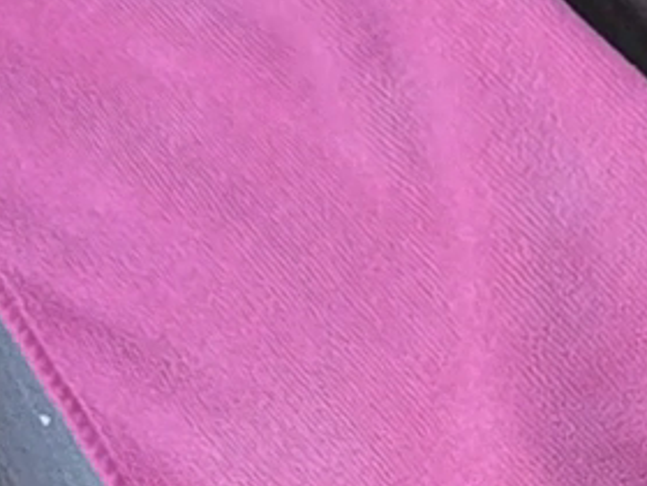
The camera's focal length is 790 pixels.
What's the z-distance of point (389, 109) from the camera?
15.6 centimeters.

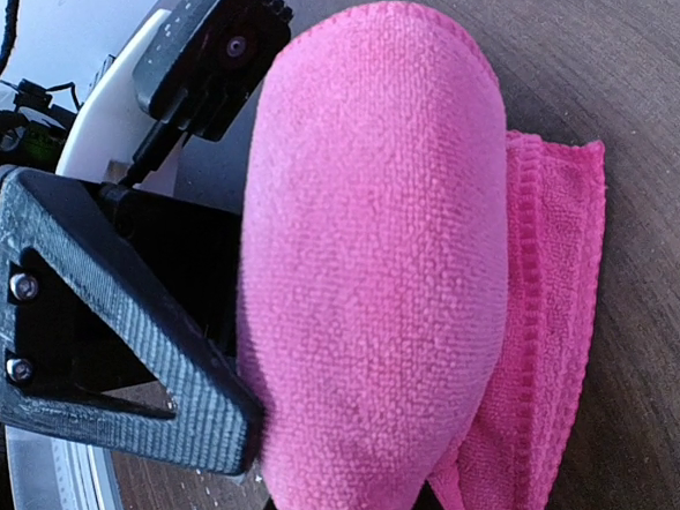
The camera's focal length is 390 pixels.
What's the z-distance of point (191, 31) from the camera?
9.0 centimeters.

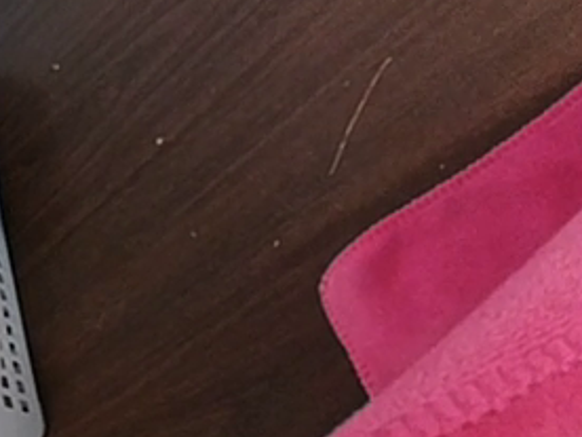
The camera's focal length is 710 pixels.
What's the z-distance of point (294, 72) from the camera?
31.9 centimeters.

